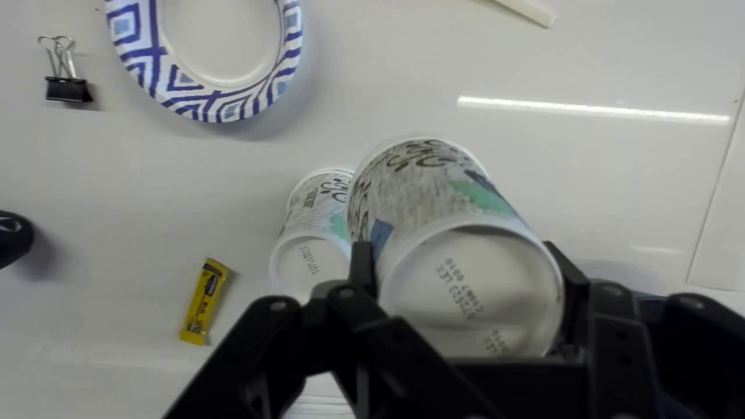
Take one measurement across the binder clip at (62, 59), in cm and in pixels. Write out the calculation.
True size ≈ 5.7 cm
Edge pixels: (59, 35), (69, 102)
Apparent size = √((69 − 59)² + (102 − 35)²) = 68 px
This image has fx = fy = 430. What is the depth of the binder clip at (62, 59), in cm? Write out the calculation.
Depth = focal length × true size / apparent size = 430 × 5.7 / 68 = 36.0 cm
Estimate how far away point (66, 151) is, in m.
0.407
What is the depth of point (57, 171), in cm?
41.5
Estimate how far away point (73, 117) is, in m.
0.394
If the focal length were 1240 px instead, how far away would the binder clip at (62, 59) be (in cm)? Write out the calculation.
Depth = focal length × true size / apparent size = 1240 × 5.7 / 68 = 103.9 cm
